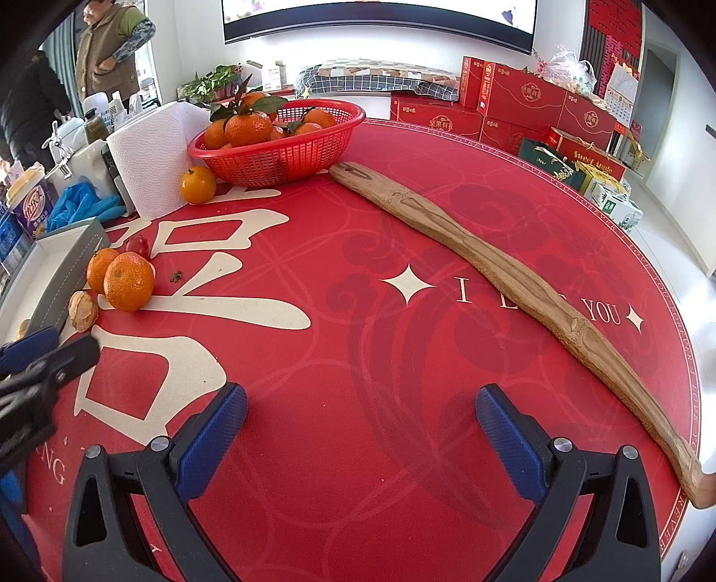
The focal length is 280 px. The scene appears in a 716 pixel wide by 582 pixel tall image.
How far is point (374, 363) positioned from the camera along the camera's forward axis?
125 millimetres

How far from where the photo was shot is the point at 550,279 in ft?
0.521

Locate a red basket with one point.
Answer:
(278,161)

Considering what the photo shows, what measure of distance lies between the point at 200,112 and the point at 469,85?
134.5cm

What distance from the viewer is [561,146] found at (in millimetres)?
854

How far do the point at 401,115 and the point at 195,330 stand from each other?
129.4 cm

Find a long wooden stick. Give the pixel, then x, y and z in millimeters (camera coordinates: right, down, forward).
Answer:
(515, 277), at (93, -17, 146)

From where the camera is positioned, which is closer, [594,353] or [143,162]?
[594,353]

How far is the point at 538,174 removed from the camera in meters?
0.265

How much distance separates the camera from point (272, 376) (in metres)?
0.120

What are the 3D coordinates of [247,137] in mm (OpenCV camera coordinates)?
(-93, -140, 184)

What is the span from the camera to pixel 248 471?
0.094 meters

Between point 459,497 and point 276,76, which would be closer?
point 459,497

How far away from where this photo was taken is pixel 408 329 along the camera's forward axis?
13.6 centimetres

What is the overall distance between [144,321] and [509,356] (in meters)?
0.215

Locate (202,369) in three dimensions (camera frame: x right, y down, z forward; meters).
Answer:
(-0.079, 0.031, 0.121)

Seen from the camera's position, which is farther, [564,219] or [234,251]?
[564,219]

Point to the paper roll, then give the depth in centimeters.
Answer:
(148, 165), 16.4 centimeters

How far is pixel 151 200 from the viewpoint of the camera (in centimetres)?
18.7

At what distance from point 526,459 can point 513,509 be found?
4.8 centimetres
